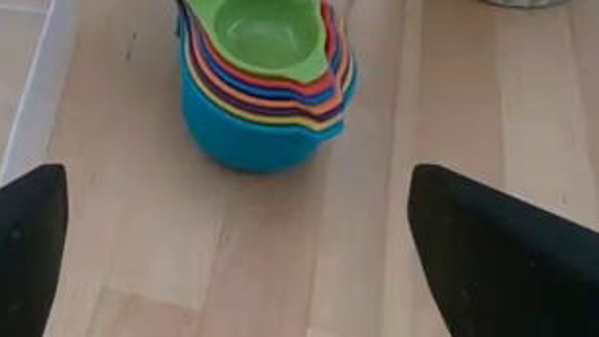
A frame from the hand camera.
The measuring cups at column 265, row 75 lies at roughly 28.5 cm from the camera.
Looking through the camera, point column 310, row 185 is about 33.6 cm away.
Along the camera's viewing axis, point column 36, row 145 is 30.0 cm out.
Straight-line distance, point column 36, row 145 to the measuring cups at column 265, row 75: 12.0 cm.
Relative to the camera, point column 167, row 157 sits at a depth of 32.6 cm.
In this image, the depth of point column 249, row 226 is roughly 31.7 cm.
